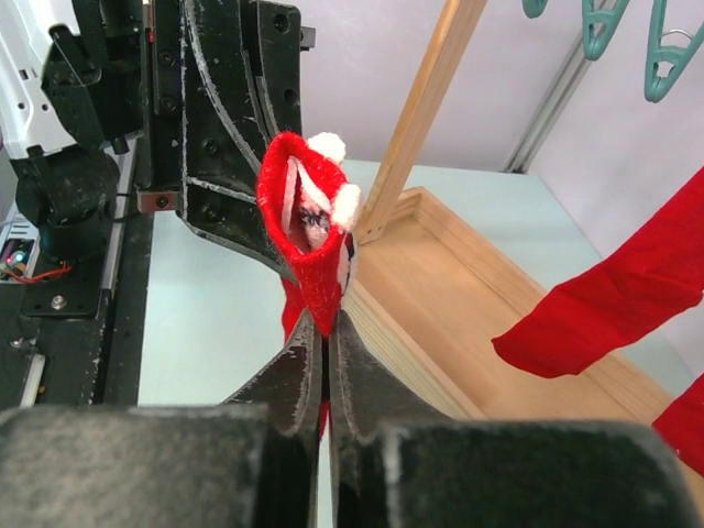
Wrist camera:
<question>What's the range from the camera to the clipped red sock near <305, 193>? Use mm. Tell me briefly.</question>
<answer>Depth: 129 mm.</answer>
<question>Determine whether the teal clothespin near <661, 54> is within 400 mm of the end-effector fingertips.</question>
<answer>yes</answer>
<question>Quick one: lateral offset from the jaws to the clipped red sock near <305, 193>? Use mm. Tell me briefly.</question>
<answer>Roughly 5 mm to the left.</answer>
